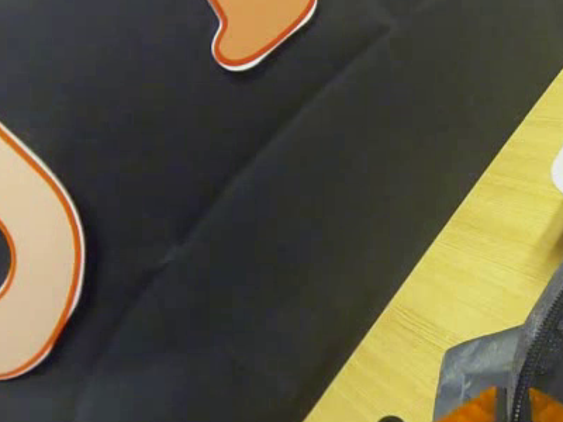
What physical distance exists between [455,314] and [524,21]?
1.692 ft

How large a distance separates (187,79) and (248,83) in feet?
0.20

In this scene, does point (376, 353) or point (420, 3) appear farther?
point (376, 353)

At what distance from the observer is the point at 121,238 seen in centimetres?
41.1

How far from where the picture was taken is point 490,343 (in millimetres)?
460

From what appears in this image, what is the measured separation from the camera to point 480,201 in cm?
61.8

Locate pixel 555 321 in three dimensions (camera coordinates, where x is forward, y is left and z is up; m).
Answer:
(0.125, -0.088, -0.044)

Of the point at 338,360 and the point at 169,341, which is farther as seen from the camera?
the point at 338,360

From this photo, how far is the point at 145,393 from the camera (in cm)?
47.0

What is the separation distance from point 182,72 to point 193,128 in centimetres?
5.9

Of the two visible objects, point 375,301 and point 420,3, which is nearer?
point 420,3

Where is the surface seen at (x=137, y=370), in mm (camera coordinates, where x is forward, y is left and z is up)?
(459, 179, -186)

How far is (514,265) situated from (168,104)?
0.46 m

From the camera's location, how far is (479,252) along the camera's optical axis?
57.0 centimetres

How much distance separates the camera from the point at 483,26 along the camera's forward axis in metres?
0.53

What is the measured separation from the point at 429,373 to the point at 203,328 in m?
0.29

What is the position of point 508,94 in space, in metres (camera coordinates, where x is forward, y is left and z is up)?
(0.610, -0.338, 0.212)

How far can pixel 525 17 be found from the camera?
0.56m

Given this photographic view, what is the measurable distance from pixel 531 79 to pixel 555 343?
2.172 feet

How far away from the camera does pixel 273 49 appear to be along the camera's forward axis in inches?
16.40

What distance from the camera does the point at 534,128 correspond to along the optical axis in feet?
2.04
